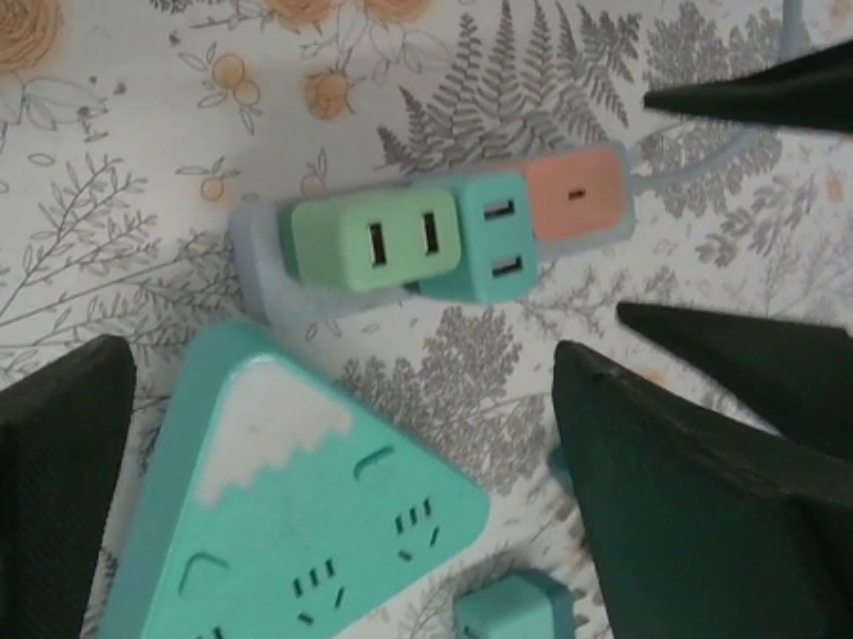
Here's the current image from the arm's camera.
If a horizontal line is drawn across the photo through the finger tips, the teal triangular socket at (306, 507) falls below it.
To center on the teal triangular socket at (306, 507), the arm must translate left.
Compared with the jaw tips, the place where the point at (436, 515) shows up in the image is lower.
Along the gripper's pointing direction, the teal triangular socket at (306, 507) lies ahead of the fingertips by 0.5 in.
